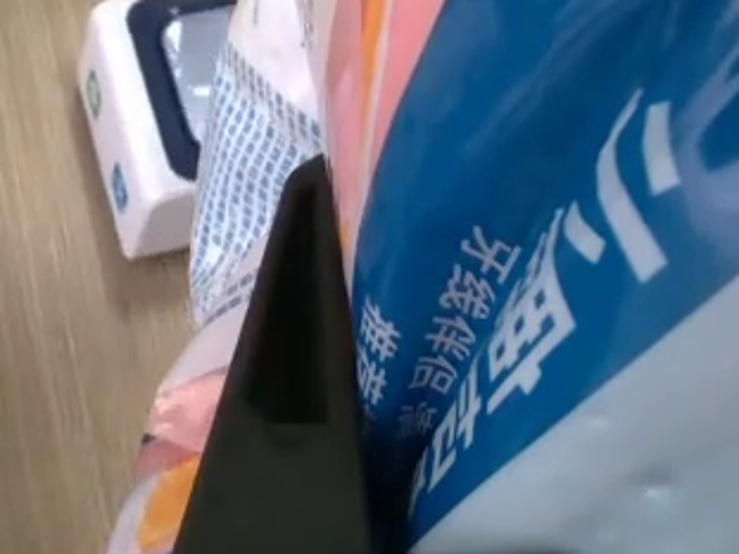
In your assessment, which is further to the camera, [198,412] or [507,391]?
[198,412]

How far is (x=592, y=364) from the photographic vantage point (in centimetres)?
5.7

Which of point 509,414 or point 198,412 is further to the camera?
point 198,412

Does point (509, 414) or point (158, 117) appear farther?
point (158, 117)

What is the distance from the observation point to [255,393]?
7.9 cm

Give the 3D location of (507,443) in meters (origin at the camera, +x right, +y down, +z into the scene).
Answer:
(0.011, 0.013, 0.064)

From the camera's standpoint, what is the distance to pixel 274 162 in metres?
0.120

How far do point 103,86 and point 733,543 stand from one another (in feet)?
0.943

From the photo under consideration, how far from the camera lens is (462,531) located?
6.8cm

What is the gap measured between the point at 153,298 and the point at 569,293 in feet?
0.894

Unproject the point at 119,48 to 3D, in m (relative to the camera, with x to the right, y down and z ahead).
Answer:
(-0.096, -0.088, 0.287)

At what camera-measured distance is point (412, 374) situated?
75mm

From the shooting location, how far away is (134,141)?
0.912ft

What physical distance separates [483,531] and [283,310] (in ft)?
0.106

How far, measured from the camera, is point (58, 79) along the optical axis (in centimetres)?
33.1

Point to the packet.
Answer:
[685, 162]

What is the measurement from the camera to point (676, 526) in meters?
0.060

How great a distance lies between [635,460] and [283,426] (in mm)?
33

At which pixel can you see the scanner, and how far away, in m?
(167, 115), 0.279 m
